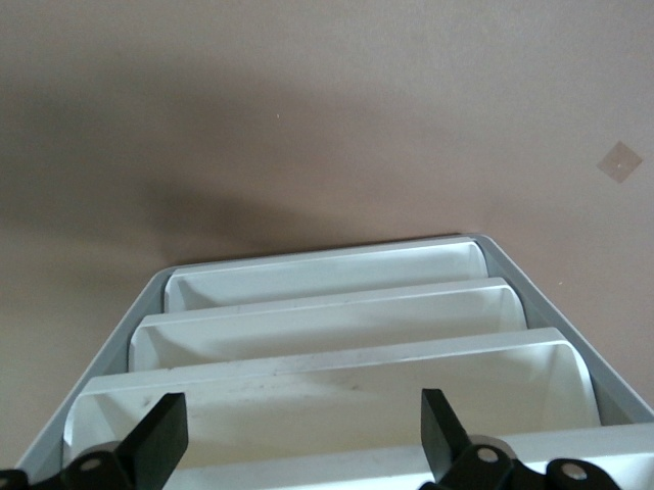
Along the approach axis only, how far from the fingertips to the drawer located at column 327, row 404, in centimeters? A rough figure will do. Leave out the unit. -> 4
